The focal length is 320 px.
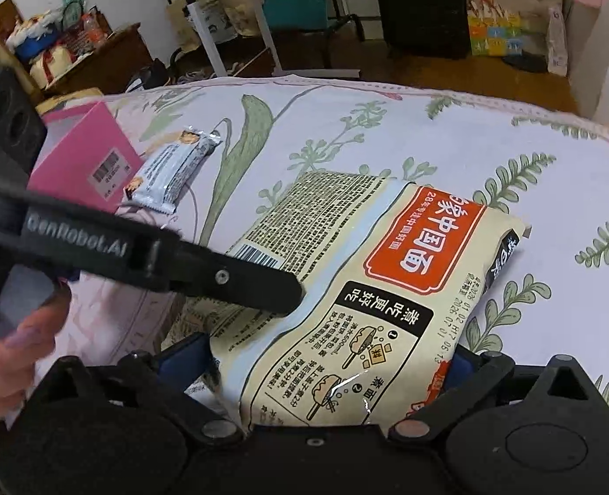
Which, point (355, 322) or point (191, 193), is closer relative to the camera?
point (355, 322)

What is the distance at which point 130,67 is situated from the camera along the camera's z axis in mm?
1099

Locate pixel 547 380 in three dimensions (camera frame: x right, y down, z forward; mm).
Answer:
(63, 34, 63)

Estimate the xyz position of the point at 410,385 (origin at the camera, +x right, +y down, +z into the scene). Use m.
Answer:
(0.036, 0.047, 0.100)

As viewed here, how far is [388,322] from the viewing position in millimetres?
113

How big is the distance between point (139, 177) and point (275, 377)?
0.277 meters

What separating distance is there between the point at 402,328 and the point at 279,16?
4.814 ft

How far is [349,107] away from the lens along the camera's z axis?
0.312 meters

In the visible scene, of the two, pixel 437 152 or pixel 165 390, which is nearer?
pixel 165 390

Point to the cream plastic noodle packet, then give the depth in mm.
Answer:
(362,291), 124 mm

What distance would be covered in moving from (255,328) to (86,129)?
294 mm

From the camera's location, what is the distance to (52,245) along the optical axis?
7.6 centimetres

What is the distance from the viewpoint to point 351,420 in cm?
10.3

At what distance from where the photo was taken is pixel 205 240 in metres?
0.254

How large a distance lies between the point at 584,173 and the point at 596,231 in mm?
63

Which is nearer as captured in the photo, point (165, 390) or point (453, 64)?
point (165, 390)

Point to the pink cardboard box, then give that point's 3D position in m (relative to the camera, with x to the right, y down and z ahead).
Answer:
[83,155], at (-0.230, -0.098, 0.275)

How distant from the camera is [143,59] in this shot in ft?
3.723

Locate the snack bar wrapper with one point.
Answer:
(173, 173)

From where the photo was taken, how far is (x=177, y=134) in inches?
15.13
